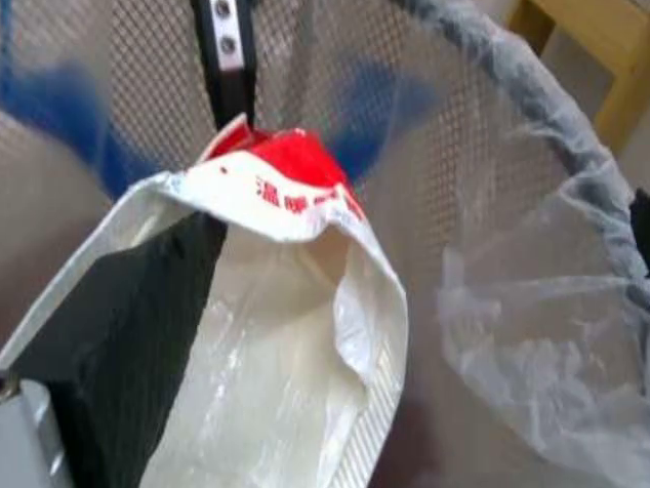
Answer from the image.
[request] Which of these two is further from the camera: the point at (618,97), the point at (598,66)?
(A) the point at (618,97)
(B) the point at (598,66)
[reply] B
[request] Taking depth into account, what's the distance between the point at (598,66) and the point at (618,97)?
(A) 0.53 m
(B) 0.27 m
[reply] B
[request] Could you estimate how far the point at (637,130) is from the camera?
(A) 0.17 m
(B) 0.34 m
(C) 0.66 m
(D) 1.31 m
[reply] D
[request] i need the depth for the point at (645,121)
(A) 8.06 m
(B) 1.29 m
(C) 2.37 m
(D) 4.37 m
[reply] B
[request] Find the distance between the point at (645,121) and the point at (637,130).
[reply] 0.03 m
